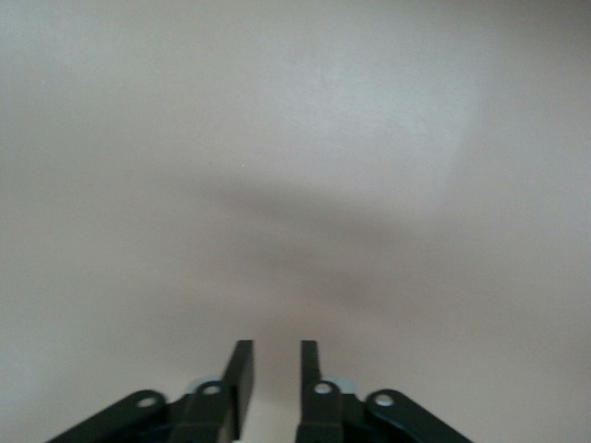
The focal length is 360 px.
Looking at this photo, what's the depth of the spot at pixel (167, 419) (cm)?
11.1 cm.
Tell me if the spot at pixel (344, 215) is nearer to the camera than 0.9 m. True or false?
True.
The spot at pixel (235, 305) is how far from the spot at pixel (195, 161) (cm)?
21.6 cm.
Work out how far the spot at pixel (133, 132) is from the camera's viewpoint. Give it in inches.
19.1 in.
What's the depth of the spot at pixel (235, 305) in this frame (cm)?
53.1 cm.
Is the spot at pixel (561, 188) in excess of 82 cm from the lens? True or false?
False.
